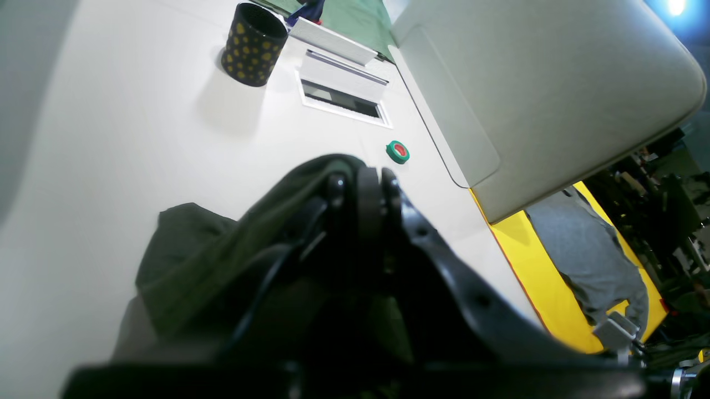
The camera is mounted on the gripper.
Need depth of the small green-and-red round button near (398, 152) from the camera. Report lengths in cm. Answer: Estimated at 65.4cm.
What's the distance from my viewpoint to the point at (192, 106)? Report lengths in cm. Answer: Looks like 43.5cm.
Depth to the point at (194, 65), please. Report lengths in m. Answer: Roughly 0.478m.
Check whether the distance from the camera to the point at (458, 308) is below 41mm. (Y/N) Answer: N.
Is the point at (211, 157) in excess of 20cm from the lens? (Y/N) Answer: Y.
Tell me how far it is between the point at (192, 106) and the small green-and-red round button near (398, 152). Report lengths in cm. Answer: They're about 39.3cm apart.
